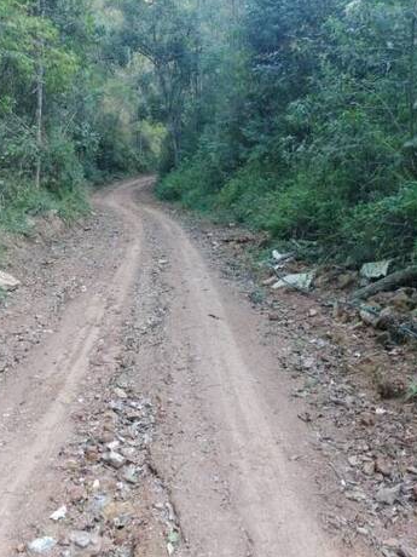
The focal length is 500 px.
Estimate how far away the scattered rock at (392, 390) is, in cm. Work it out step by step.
Endpoints: (376, 389), (405, 389)
Physical span ~ 25.5 cm
Span in the image = 405 - 376 = 29 px
Depth = focal length * physical span / span in the image = 500 * 25.5 / 29 = 439.7 cm
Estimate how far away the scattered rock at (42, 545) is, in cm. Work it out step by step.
Endpoints: (28, 547), (56, 540)
Physical span ~ 16.6 cm
Span in the image = sqrt((56 - 28)**2 + (547 - 540)**2) = 29 px
Depth = focal length * physical span / span in the image = 500 * 16.6 / 29 = 286.2 cm
